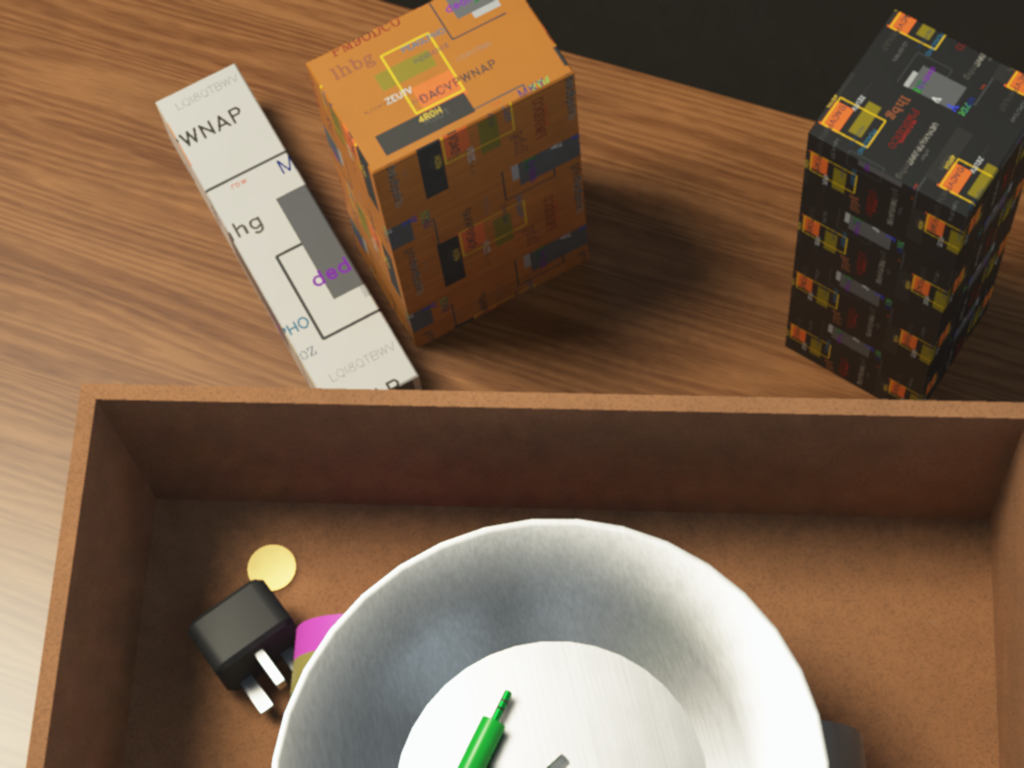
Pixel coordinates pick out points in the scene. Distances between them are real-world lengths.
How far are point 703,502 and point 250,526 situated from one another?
21.1 centimetres

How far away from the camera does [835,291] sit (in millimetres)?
951

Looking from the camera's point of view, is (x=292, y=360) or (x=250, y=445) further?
(x=292, y=360)

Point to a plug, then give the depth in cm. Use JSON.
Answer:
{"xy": [485, 737], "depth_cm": 87.2}

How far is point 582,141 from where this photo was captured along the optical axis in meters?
1.08

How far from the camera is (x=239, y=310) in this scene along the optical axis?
1.06 m

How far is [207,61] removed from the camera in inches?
44.10

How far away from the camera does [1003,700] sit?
3.057 feet

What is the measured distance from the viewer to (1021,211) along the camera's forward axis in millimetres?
1053

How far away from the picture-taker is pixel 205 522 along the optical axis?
101.2cm

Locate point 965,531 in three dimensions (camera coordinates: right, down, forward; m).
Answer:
(0.206, 0.067, 0.985)

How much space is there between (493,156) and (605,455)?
0.452 feet

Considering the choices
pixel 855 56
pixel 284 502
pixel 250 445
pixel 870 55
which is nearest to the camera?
pixel 870 55

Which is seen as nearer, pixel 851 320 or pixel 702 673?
pixel 702 673

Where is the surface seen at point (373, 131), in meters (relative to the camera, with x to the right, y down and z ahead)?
(-0.057, -0.105, 0.898)

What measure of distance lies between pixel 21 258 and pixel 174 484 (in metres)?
0.16

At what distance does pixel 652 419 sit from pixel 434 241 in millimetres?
137

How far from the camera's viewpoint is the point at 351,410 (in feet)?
2.98
